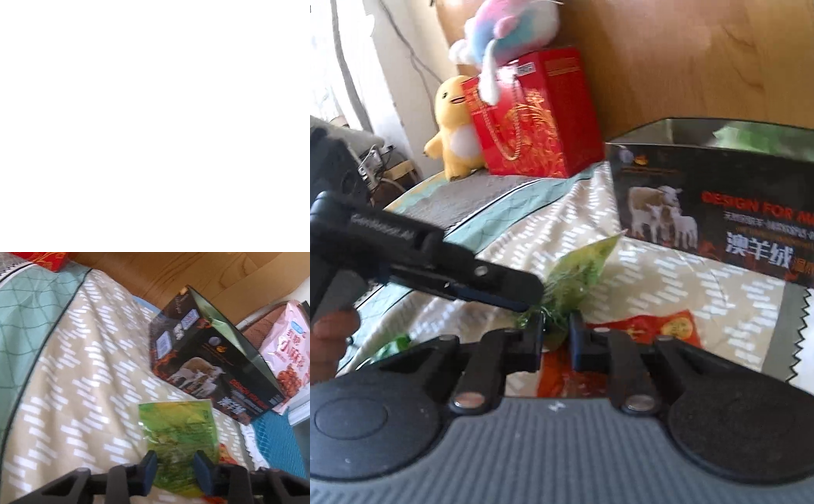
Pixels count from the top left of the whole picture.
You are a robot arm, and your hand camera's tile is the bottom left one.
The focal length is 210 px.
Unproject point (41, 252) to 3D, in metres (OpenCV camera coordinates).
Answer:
(-0.153, -0.170, 0.209)

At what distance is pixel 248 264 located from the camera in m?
0.324

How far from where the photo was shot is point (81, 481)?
0.262 feet

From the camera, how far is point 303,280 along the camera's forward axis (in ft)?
1.056

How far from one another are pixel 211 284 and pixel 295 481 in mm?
388

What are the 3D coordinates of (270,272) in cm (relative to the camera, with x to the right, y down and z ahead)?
(21.4, -21.6, 32.7)

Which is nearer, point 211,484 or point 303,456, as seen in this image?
point 211,484

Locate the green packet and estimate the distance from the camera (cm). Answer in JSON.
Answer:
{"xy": [178, 436], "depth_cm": 16.0}

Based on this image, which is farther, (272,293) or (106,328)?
(272,293)

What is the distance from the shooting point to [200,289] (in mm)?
385

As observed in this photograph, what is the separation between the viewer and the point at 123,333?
239 millimetres

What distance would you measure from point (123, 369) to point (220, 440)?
0.145 meters

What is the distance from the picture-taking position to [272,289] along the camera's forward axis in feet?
1.162

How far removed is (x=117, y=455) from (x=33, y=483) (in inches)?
2.60

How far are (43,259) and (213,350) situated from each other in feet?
0.821

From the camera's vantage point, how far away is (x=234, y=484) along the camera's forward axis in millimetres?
74

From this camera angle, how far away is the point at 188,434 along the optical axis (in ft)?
0.527

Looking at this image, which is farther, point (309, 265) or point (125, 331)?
point (309, 265)
